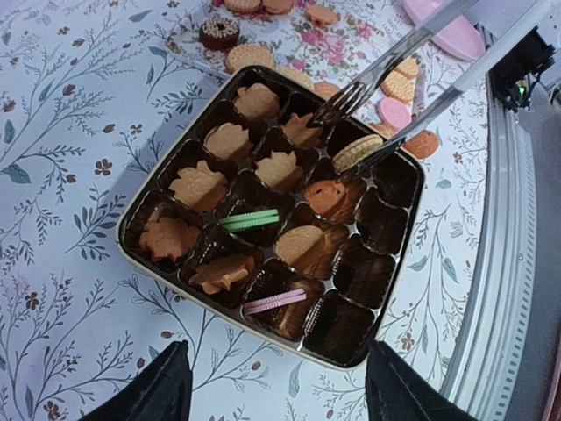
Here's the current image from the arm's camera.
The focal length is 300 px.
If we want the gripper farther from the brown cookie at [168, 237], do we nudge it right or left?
Right

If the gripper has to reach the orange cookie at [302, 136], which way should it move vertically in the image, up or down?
Up

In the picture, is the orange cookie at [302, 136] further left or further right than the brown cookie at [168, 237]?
Right

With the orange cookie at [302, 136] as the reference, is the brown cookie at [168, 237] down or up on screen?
Down

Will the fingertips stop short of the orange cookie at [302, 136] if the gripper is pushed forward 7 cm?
Yes

